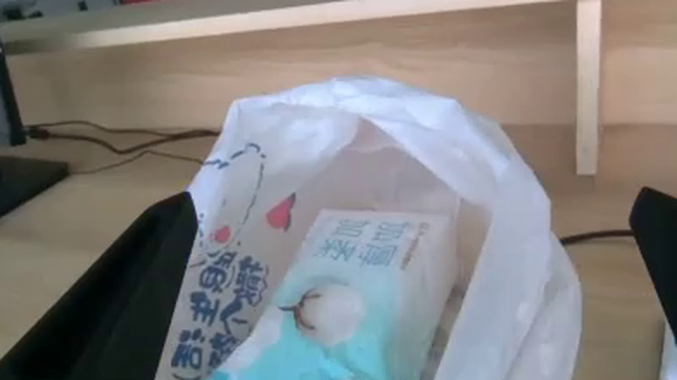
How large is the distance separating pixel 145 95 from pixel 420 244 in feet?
2.04

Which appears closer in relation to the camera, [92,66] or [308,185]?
[308,185]

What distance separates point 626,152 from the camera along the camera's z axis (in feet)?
1.76

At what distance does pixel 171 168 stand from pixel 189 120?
0.397ft

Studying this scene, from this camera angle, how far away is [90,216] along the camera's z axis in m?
0.69

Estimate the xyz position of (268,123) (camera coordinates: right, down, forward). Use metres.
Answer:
(-0.041, -0.039, 0.350)

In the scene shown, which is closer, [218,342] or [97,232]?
[218,342]

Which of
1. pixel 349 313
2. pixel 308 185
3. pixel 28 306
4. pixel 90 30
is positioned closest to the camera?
pixel 349 313

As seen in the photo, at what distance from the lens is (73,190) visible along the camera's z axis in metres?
0.76

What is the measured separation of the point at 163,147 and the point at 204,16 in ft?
0.70

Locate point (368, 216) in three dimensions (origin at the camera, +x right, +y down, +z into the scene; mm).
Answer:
(21, 19, 383)

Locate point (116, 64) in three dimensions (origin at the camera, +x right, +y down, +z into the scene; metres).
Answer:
(-0.309, -0.174, 0.834)

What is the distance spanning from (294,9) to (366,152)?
10.60 inches

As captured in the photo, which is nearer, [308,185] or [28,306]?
[308,185]

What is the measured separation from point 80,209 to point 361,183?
17.69 inches

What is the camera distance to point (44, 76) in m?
0.92

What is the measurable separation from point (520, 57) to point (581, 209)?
0.18 metres

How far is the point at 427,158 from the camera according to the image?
1.114 feet

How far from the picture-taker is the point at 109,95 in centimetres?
88.3

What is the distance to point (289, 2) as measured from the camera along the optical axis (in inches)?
24.91

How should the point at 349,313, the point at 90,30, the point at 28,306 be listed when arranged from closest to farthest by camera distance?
the point at 349,313
the point at 28,306
the point at 90,30

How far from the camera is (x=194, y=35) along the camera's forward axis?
677 mm

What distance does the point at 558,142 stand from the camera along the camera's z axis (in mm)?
575
